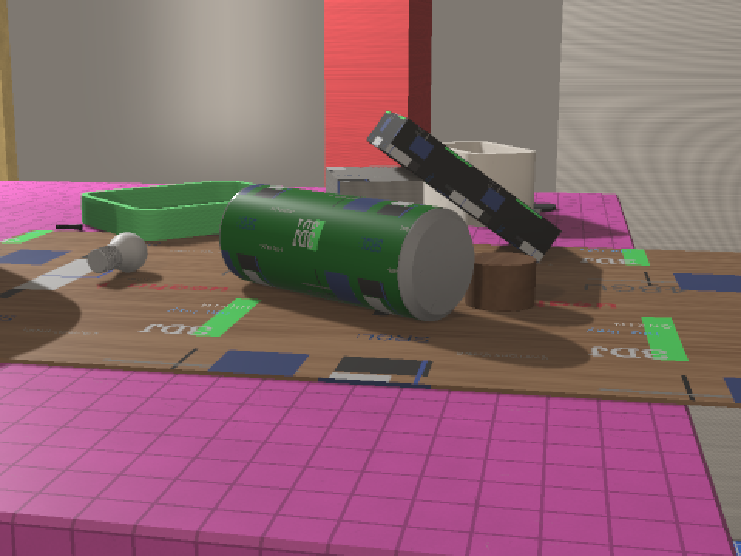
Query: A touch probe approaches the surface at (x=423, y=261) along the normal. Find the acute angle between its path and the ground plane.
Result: 0°
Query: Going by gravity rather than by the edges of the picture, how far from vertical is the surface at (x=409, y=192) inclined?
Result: 0°
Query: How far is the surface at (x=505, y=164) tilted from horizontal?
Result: 90°
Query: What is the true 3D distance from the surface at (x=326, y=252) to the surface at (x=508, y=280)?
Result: 3.5 inches
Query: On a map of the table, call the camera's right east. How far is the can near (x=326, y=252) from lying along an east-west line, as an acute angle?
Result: 43°
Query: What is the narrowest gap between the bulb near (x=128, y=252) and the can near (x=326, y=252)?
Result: 2.3 inches
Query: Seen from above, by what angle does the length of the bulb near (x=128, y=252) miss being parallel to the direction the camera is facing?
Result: 23°
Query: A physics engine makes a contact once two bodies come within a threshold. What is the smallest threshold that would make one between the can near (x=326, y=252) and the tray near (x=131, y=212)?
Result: 5.4 inches
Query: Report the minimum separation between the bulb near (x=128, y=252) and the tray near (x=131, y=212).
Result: 3.5 inches
